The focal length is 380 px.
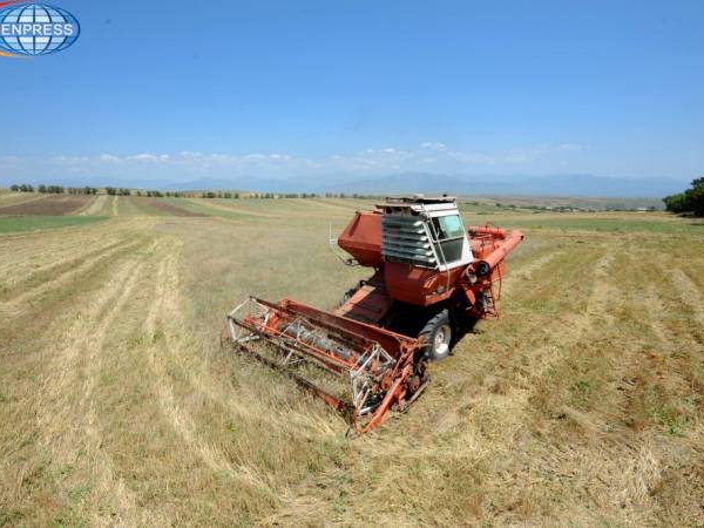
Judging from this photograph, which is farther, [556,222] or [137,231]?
[556,222]

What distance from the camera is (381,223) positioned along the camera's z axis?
6523mm

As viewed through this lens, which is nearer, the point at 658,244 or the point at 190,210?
the point at 658,244

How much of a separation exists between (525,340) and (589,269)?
789cm

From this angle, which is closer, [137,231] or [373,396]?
[373,396]

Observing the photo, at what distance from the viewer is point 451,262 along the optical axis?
21.3ft

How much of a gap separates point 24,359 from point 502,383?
8.03 m

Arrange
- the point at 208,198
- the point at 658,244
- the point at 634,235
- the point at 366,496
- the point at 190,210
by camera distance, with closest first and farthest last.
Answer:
the point at 366,496, the point at 658,244, the point at 634,235, the point at 190,210, the point at 208,198

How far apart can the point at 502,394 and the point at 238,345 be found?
4353mm

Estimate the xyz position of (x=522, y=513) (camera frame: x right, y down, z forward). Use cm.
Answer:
(158, 231, 355)

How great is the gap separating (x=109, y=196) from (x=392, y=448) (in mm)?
69092

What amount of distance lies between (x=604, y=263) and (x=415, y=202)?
1158 cm

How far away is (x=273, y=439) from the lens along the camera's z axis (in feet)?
14.4

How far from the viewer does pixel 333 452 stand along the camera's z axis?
4.25m

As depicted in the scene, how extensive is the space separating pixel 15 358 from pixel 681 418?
10.2 meters

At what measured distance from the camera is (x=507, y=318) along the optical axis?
349 inches

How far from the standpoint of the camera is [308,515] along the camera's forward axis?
347 centimetres

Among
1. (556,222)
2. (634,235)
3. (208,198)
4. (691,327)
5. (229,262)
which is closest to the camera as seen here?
(691,327)

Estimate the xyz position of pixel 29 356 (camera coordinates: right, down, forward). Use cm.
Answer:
(-573, 164, 658)

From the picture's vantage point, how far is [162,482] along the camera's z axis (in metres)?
3.76

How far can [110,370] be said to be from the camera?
6.13 meters

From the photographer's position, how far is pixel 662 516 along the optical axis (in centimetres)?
352

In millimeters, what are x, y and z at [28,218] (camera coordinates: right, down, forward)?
(-25613, -3573, 29322)
